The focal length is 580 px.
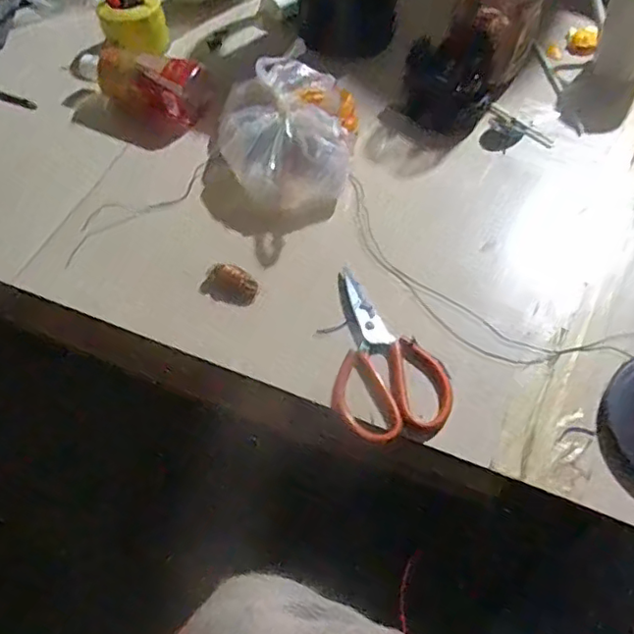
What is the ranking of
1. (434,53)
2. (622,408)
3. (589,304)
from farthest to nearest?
1. (434,53)
2. (589,304)
3. (622,408)

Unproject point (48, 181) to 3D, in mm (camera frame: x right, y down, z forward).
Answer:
(-326, -165, 708)

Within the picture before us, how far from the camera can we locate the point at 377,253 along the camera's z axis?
0.64 metres

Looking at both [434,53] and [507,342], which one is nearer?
[507,342]

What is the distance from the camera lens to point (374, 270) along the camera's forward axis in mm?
633

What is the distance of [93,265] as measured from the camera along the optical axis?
25.97 inches

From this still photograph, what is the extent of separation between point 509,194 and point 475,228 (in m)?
0.06

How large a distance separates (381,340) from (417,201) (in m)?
0.19

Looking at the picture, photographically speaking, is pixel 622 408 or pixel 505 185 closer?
pixel 622 408

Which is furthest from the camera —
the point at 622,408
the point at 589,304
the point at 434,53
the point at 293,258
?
the point at 434,53

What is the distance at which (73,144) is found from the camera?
0.76m

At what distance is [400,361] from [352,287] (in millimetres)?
98

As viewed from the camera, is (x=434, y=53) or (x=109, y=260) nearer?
(x=109, y=260)

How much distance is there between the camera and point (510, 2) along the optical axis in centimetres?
67.1

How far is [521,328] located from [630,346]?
10.1 cm

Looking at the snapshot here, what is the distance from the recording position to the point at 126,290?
649 mm

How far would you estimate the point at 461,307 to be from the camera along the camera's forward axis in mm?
603

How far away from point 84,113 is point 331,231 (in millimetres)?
399

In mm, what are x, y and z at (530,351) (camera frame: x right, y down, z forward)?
(209, 34, 570)

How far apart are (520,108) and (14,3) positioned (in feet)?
2.57

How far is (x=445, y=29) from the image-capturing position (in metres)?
0.71

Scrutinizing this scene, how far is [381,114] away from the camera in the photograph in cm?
76.1

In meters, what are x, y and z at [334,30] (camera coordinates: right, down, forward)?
(0.023, -0.377, 0.768)
